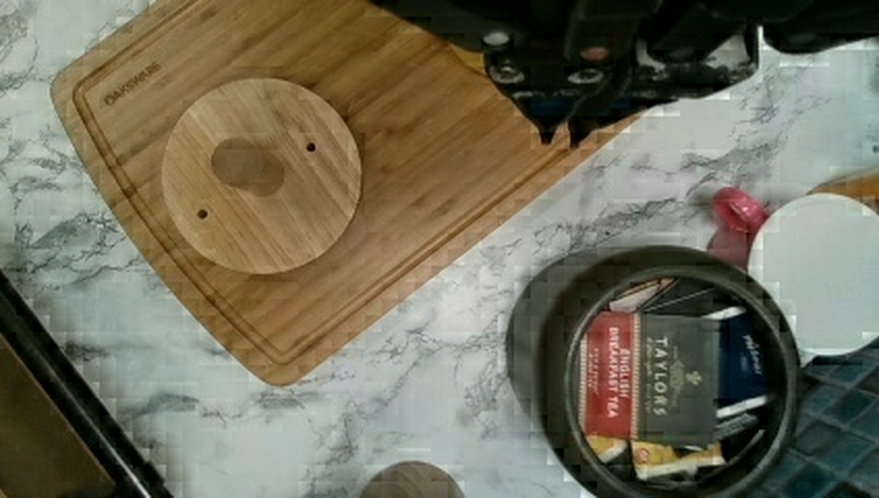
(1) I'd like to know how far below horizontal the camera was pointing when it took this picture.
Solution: 88 degrees.
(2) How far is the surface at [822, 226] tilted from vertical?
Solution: 88 degrees.
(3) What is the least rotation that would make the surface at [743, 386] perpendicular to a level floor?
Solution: 87 degrees.
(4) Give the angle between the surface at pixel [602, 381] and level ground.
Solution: 2 degrees.
